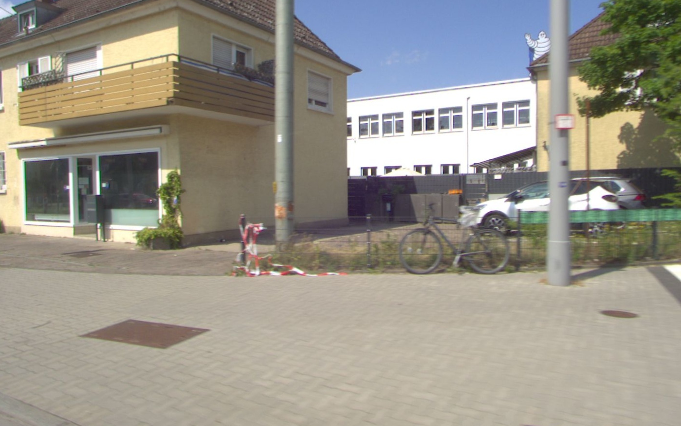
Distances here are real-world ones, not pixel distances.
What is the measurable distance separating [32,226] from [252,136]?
8.52m

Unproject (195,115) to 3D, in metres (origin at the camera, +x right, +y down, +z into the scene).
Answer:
(-3.98, -2.58, 13.09)

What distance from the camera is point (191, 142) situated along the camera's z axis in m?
13.1

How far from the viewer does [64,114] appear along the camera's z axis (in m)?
13.6

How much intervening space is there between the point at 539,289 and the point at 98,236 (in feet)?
42.4

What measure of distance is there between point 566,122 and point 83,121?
13.4 metres

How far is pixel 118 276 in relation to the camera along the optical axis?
8.45 m

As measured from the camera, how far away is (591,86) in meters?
15.4

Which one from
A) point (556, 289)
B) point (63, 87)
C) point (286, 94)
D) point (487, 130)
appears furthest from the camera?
point (487, 130)

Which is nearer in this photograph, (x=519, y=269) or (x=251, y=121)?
(x=519, y=269)

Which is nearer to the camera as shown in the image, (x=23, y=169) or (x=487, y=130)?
(x=23, y=169)

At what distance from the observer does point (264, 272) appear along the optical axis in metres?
8.20

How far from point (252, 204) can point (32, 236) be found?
7328mm

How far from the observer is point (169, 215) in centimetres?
1294

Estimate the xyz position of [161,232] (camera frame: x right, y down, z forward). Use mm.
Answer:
(-4551, 477, 12241)

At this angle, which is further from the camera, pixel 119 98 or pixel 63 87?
pixel 63 87

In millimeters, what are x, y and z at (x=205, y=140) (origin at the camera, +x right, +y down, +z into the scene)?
(-3809, -1977, 13421)

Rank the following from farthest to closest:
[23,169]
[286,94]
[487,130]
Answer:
1. [487,130]
2. [23,169]
3. [286,94]

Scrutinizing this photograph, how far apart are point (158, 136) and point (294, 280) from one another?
7622 millimetres

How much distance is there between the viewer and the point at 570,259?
22.0ft

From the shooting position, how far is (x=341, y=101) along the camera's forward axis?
19756 mm

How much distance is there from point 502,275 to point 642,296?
2.01 metres

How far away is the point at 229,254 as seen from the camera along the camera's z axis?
37.4 feet
